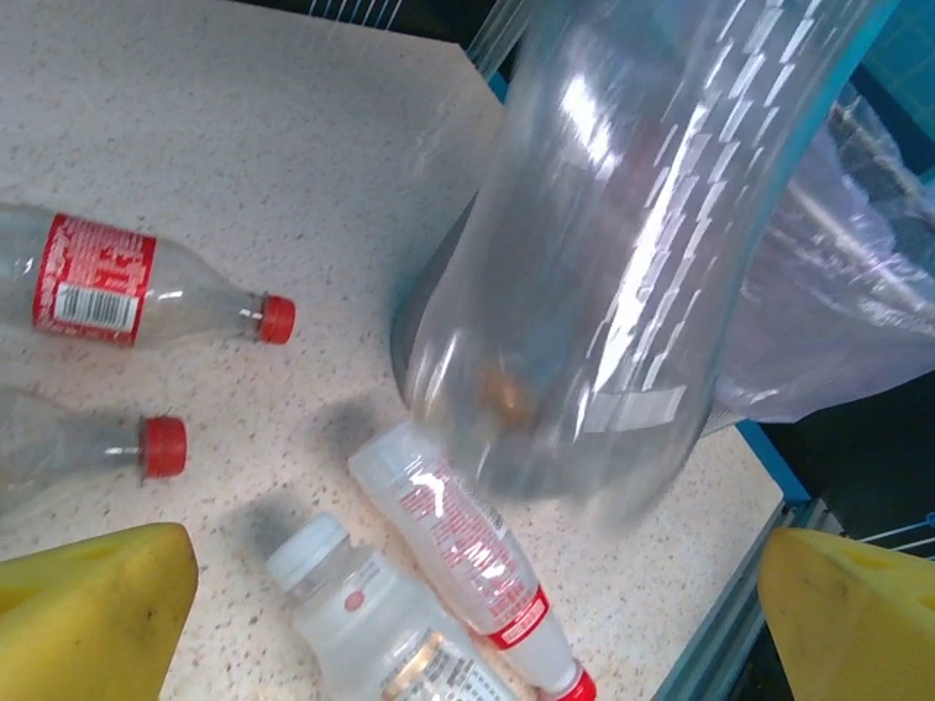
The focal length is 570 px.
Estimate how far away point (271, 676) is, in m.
0.278
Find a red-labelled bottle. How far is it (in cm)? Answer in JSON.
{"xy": [50, 441], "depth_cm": 23.6}
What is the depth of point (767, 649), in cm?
47.5
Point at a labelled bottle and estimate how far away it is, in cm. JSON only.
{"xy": [82, 278], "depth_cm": 27.2}
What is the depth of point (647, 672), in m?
0.401
